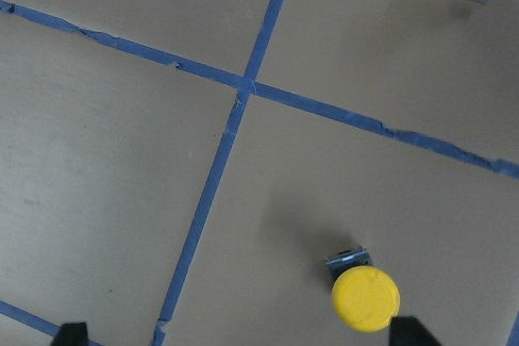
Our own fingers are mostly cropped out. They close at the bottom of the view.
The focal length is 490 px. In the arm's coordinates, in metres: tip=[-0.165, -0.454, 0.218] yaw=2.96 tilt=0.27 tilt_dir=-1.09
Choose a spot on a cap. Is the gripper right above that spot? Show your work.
Cap: pixel (365, 295)
Spot straight below the gripper: (265, 255)
Offset right in the picture ≈ 0.061 m
Offset up in the picture ≈ -0.015 m
Picture right, in the arm's axes = (cos(yaw), sin(yaw)) = (cos(2.96), sin(2.96)) = (-0.984, 0.181)
Picture up, in the arm's axes = (-sin(yaw), cos(yaw)) = (-0.181, -0.984)
Move = offset right × picture right + offset up × picture up = 0.061 × (-0.984, 0.181) + (-0.015) × (-0.181, -0.984) = (-0.057, 0.026) m
Target = tip + move = (-0.165, -0.454) + (-0.057, 0.026) = (-0.222, -0.428) m
Length of the move = √((-0.057)² + 0.026²) = 0.063 m
Lined up (within 0.02 m)? 0.063 ≥ 0.02, so no
